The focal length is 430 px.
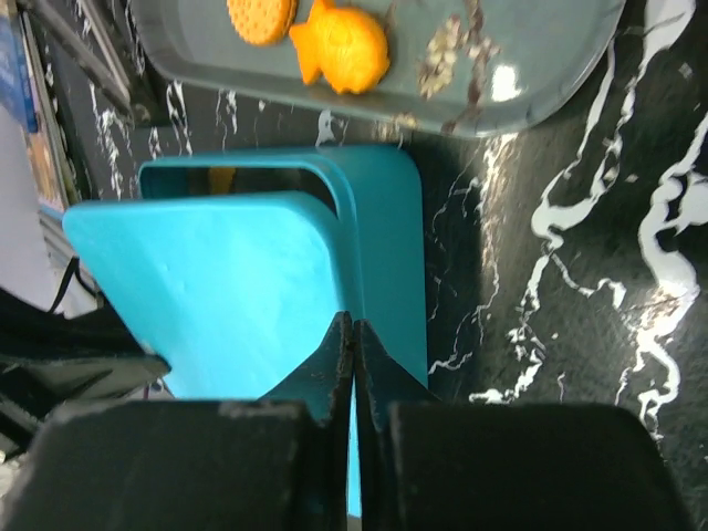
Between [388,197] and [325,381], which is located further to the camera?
[388,197]

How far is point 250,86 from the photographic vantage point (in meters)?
0.250

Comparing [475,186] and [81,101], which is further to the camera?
[81,101]

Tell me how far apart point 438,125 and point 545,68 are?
0.044 metres

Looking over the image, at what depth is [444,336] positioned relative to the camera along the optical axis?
236 millimetres

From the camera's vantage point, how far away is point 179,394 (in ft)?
1.041

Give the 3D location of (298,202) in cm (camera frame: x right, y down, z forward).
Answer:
(-2.3, -2.6, 16.8)

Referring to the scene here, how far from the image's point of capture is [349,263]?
0.583ft

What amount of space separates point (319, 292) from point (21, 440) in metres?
0.236

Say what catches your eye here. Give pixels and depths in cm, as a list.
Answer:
- grey translucent patterned tray [553,66]: 15.8 cm
- orange fish-shaped cookie [341,47]: 19.3 cm

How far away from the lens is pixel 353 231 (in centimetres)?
18.1

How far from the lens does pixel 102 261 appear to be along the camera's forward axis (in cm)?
26.6

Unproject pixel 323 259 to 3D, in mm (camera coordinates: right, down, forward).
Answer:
(-14, -4, 169)

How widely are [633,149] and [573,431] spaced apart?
15.8cm

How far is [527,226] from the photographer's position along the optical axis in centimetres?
18.8

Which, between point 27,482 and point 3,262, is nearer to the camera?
point 27,482

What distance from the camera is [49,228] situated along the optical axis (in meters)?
0.658

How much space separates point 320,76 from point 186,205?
0.317 feet
